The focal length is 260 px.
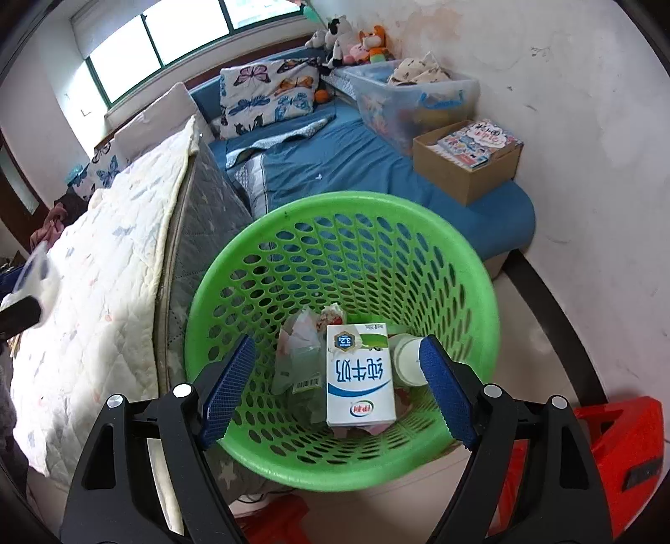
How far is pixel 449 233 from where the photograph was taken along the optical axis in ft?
0.696

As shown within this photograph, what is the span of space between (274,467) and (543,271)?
86.4cm

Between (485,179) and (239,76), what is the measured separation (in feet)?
4.582

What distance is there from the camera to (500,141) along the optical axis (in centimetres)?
55.4

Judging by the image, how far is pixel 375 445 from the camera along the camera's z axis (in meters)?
0.182

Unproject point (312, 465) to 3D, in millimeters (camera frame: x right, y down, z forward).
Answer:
(-17, 135, 140)

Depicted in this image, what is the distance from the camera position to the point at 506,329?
2.370 ft

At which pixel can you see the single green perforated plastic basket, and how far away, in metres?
(482, 301), 0.172 metres

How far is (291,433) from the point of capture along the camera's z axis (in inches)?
8.62

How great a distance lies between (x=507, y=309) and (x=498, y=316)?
773 millimetres

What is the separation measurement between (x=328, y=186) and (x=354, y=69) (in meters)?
0.539

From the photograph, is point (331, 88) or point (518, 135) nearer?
point (518, 135)

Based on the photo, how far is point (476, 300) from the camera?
179mm

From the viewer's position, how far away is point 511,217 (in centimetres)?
56.6

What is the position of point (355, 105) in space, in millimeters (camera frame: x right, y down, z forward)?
(87, -802, 1072)

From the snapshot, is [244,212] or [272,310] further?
[244,212]

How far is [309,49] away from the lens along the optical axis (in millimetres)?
1151

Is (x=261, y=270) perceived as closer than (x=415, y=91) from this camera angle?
Yes
